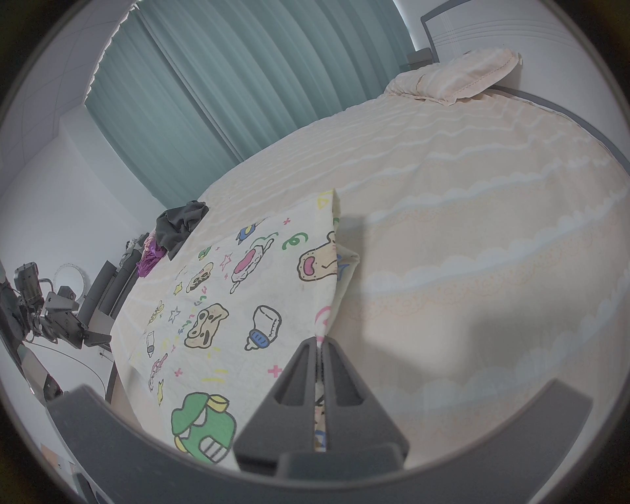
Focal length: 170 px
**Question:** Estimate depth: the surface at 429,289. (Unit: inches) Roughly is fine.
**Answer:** 4 inches

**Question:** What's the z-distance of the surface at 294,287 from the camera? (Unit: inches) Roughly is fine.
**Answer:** 4 inches

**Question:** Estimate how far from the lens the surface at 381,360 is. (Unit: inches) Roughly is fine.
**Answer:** 3 inches

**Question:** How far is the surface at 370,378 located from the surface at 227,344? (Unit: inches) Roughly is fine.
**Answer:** 4 inches

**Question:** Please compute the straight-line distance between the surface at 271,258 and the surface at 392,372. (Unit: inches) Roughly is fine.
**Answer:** 4 inches

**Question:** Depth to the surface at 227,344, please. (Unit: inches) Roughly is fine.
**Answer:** 4 inches

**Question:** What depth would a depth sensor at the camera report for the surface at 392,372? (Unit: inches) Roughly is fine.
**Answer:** 3 inches

